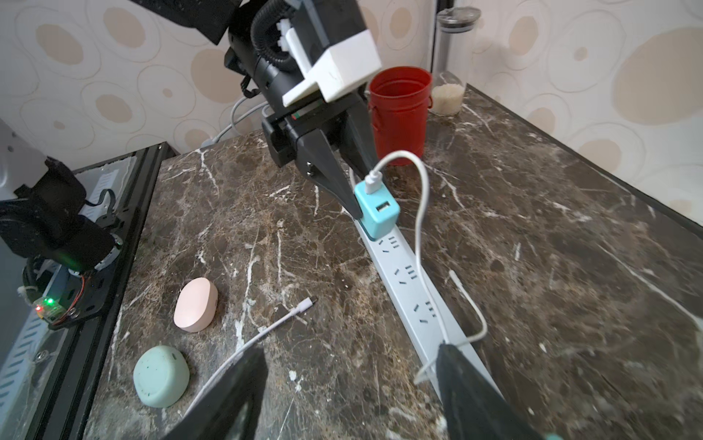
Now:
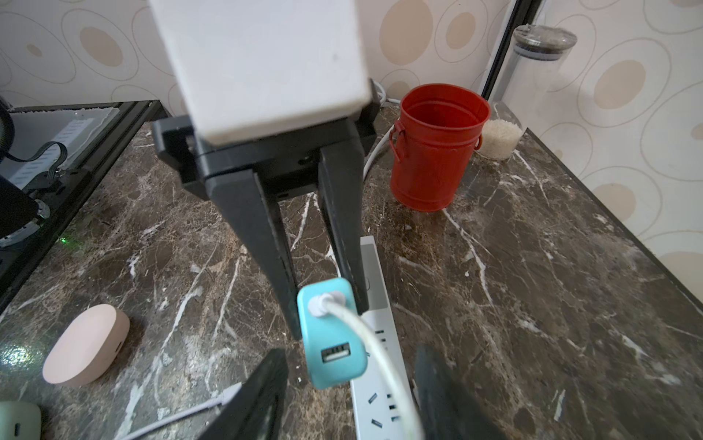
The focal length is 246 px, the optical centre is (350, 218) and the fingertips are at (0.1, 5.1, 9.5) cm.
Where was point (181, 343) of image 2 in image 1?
[258, 290]
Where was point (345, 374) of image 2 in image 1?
[390, 214]
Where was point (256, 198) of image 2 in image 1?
[324, 143]
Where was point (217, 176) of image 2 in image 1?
[302, 136]
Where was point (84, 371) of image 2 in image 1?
[202, 317]
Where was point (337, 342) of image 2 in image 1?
[382, 202]
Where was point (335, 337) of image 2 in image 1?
[380, 200]
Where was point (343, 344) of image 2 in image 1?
[385, 202]
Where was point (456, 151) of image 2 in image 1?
[415, 111]
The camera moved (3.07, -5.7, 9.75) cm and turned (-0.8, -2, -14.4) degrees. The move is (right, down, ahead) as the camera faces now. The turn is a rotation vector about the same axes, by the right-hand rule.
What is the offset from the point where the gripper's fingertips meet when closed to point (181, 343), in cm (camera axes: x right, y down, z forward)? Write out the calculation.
Same point in image 1: (258, 290)
Lens distortion: small
With the camera's turn undone = (258, 290) rotated by (0.8, 2, 14.4) degrees = (254, 262)
Shift in y = 262 - 343 = -81 px
Pixels from centre = 262 - 218 = 44 px
Depth = (focal length × move down - pixels from centre × move ahead) / shift = (246 × (-5.7) - 44 × 9.75) / (-81) = (-1402.2 - 429) / (-81) = -1831.2 / (-81) = 22.6 cm
Right of the camera ≈ -15.5 cm
Down from the camera ≈ 10.7 cm
From the fingertips = (right, down, depth) - fingertips = (-15.5, 10.7, 22.6) - (0.1, 5.1, 9.5) = (-15.6, 5.6, 13.1) cm
Between the fingers? no
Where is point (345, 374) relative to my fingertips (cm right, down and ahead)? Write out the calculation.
Same point in image 1: (390, 214)
Lens distortion: small
With the camera's turn undone = (390, 214) rotated by (0.8, 2, 14.4) degrees = (399, 222)
Shift in y = 222 - 374 = -152 px
Pixels from centre = 222 - 218 = 4 px
Depth = (focal length × move down - pixels from centre × move ahead) / shift = (246 × (-5.7) - 4 × 9.75) / (-152) = (-1402.2 - 39) / (-152) = -1441.2 / (-152) = 9.5 cm
Right of the camera ≈ -0.2 cm
Down from the camera ≈ 5.6 cm
From the fingertips = (right, down, depth) - fingertips = (-0.2, 5.6, 9.5) - (0.1, 5.1, 9.5) = (-0.3, 0.5, 0.0) cm
Between the fingers? yes
